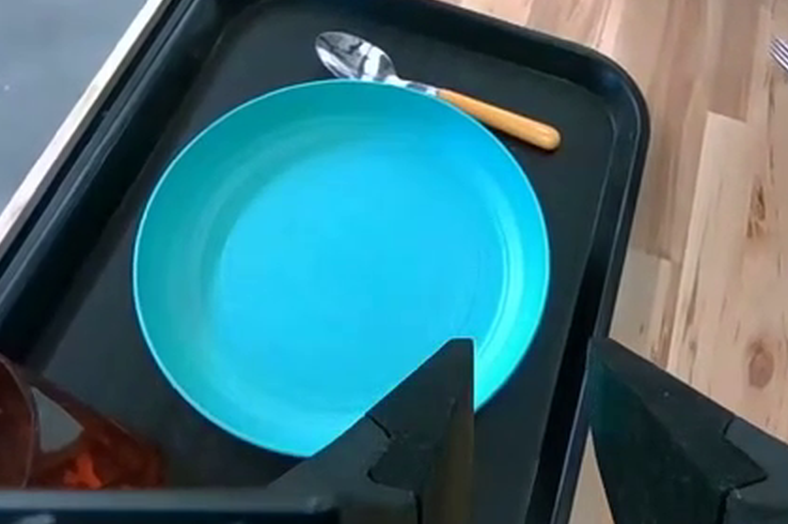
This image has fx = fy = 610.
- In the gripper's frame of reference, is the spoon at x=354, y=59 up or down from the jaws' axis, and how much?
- It's 0.043 meters up in the gripper's frame.
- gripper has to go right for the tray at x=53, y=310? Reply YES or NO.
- NO
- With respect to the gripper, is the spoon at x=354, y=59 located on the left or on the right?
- My answer: left.
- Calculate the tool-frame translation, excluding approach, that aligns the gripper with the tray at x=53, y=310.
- The in-plane displacement from the gripper axis to the tray at x=53, y=310 amounts to 0.275 meters left and 0.100 meters down.
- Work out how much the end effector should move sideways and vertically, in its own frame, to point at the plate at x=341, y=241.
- The gripper should go 0.106 meters left and 0.072 meters down.
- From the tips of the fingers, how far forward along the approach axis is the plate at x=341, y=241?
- Still 0.295 meters.
